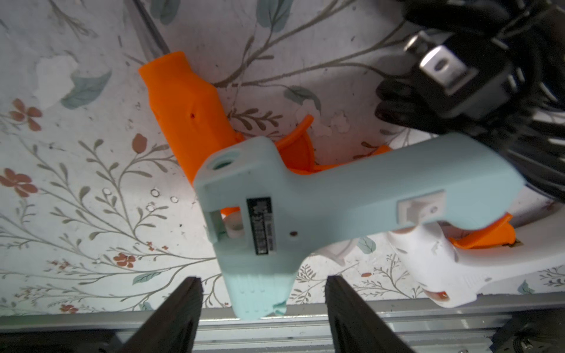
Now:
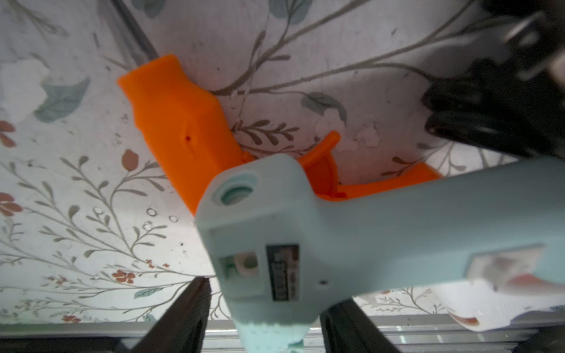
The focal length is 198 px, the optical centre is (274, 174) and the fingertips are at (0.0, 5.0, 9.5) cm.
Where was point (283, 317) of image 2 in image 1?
[265, 269]
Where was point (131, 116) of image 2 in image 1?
[145, 100]
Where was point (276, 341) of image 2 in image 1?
[263, 305]
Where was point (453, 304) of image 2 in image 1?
[423, 278]
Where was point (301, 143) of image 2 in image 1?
[285, 129]
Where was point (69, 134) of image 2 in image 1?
[88, 120]
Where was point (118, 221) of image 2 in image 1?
[124, 201]
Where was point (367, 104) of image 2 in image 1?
[337, 96]
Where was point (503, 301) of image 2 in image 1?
[465, 273]
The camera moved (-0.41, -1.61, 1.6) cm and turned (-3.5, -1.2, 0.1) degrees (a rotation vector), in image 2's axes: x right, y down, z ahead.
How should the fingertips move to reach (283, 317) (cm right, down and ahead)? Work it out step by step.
In image 1: (265, 269)
Lens distortion: small
With the camera's turn undone = (265, 269) rotated by (3.5, 1.2, -0.1) degrees = (269, 254)
Disparity in y = 254 - 317 = -63 px
Pixels from centre = 254 - 174 = 80 px
Depth = (focal length · move down - pixels from centre · move ahead) / disparity = (198 · (-1.61) - 80 · 1.6) / (-63) = (-318.78 - 128) / (-63) = -446.78 / (-63) = 7.1 cm
Right of the camera ≈ 0.3 cm
Down from the camera ≈ 4.8 cm
Offset = (right, down, depth) - fingertips = (0.3, 4.8, 7.1) - (0.0, 5.0, 9.5) = (0.3, -0.2, -2.4) cm
Is that point where the fingertips would close? maybe
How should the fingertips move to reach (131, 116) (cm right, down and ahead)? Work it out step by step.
In image 1: (145, 100)
Lens distortion: small, but non-square pixels can throw off triangulation
Depth ≈ 8.2 cm
Right of the camera = (x - centre x) · depth / focal length = (131 - 274) · 8.2 / 198 = -5.9 cm
Down from the camera = (y - centre y) · depth / focal length = (116 - 174) · 8.2 / 198 = -2.4 cm
Offset = (right, down, depth) - fingertips = (-5.9, -2.4, 8.2) - (0.0, 5.0, 9.5) = (-5.9, -7.4, -1.3) cm
Is that point where the fingertips would close? no
